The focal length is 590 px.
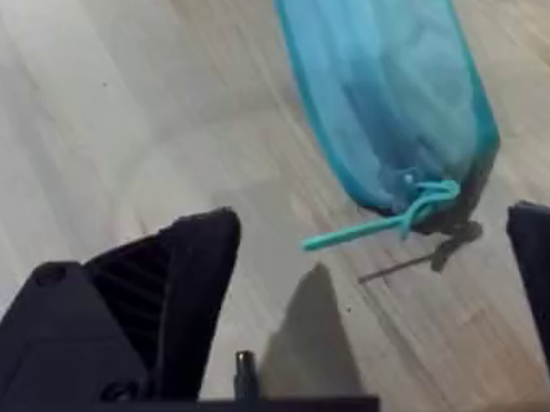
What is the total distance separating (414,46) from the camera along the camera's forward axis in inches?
9.07

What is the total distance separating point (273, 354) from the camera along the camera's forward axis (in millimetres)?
280

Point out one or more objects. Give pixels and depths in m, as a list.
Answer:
- bag (364, 41): 0.220 m

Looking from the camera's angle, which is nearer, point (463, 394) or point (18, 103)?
point (463, 394)

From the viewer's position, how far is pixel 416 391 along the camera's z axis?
25.3cm

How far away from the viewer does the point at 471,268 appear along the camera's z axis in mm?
257

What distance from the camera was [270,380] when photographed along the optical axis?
0.277 metres

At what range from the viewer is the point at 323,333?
274 millimetres

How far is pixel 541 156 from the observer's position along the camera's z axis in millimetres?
258

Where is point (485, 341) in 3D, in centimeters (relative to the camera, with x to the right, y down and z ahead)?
(9.0, 5.9, 24.7)

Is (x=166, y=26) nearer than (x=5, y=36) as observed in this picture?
Yes

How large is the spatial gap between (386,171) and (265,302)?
0.095m

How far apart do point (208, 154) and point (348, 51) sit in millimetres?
118

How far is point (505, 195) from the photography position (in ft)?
0.850

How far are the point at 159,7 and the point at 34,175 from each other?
0.384 feet

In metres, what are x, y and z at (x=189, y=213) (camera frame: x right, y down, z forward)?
(-0.042, 0.003, 0.312)

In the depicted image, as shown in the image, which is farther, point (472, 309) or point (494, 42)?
point (494, 42)

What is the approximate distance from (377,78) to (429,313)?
0.356 feet
